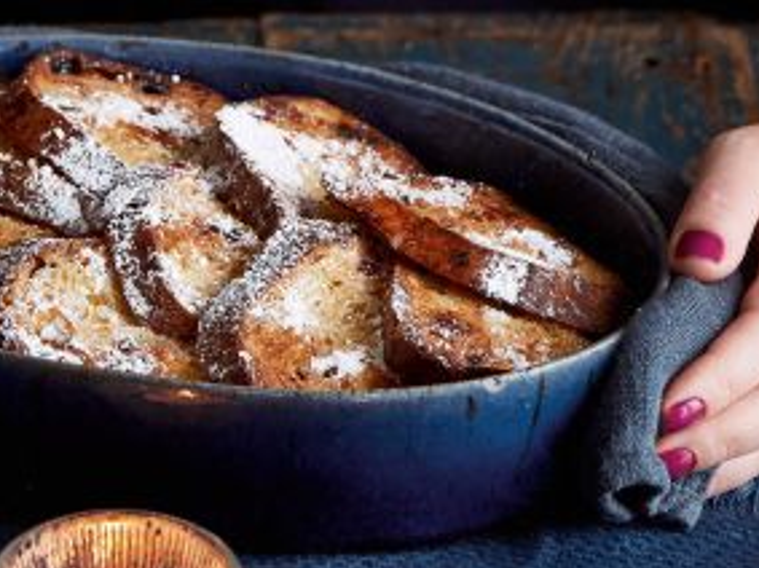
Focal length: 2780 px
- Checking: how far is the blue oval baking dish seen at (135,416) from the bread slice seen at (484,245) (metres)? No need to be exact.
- ~0.15 metres
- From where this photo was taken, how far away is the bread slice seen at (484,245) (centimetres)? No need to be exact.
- ~93 centimetres
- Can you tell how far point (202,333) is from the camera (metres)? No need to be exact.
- ~0.90 metres
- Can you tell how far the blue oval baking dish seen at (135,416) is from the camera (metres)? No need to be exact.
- ~0.84 metres
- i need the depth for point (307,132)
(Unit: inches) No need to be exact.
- ~41 inches
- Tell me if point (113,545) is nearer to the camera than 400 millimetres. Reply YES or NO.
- NO
